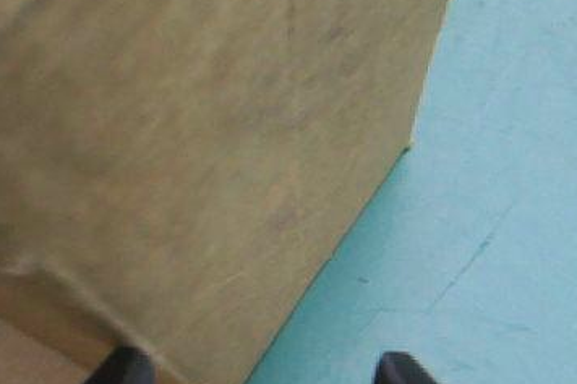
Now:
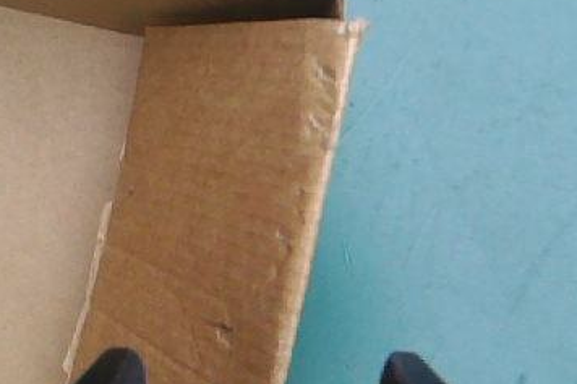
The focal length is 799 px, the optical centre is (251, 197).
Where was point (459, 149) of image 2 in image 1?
out of view
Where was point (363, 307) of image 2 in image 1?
[428, 144]
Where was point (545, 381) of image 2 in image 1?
out of view
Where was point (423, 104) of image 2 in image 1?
out of view
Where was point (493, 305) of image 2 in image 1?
out of view
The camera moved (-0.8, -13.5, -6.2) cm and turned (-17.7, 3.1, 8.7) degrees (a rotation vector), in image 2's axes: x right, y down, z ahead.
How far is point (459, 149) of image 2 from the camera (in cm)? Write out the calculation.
Same point in image 1: out of view, so can't triangulate
Depth ≈ 28.9 cm
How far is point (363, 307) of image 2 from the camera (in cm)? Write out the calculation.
Same point in image 1: (428, 144)
Lens distortion: small
Corrected for the turn = (428, 144) rotated by (17.7, -3.1, -8.7) degrees = (364, -140)
Parallax in y = -140 - 307 = -447 px
Pixels from centre = -140 - 197 = -337 px
Depth = (focal length × move down - pixels from centre × move ahead) / parallax = (799 × (-13.5) - (-337) × (-6.2)) / (-447) = (-10786.5 - 2089.4) / (-447) = -12875.9 / (-447) = 28.8 cm
